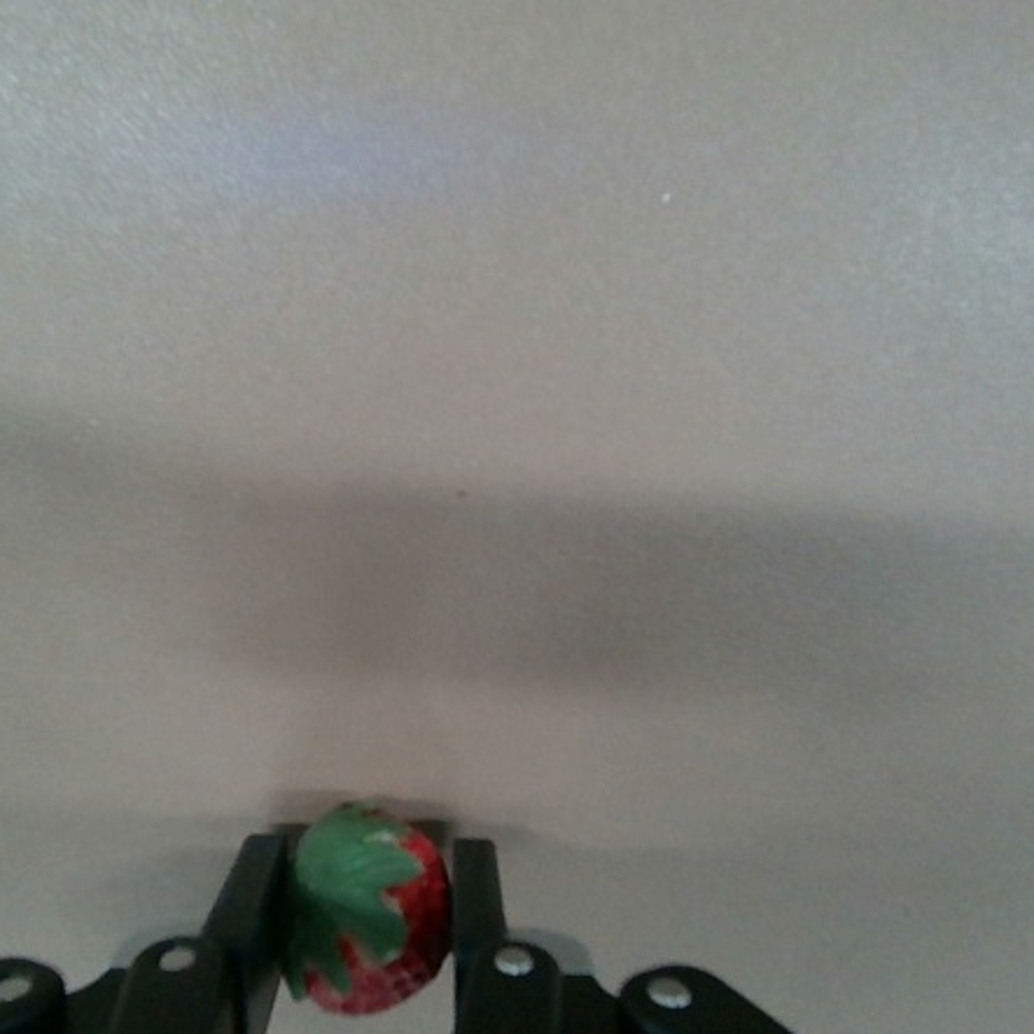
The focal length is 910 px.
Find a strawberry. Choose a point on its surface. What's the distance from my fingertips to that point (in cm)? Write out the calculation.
Where the fingertips would meet: pixel (373, 892), depth ≈ 16.4 cm
Strawberry: pixel (367, 899), depth ≈ 13.6 cm
Ahead = object depth − fingertip depth = 13.6 − 16.4 = -2.8 cm
Right of the fingertips ≈ 0.1 cm
Down from the fingertips ≈ -0.9 cm
Straight-line distance = √(ahead² + right² + down²) = √((-2.8)² + 0.1² + (-0.9)²) = 2.9 cm
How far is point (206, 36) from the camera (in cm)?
13.2
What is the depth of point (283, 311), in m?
0.142
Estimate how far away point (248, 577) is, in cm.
15.1
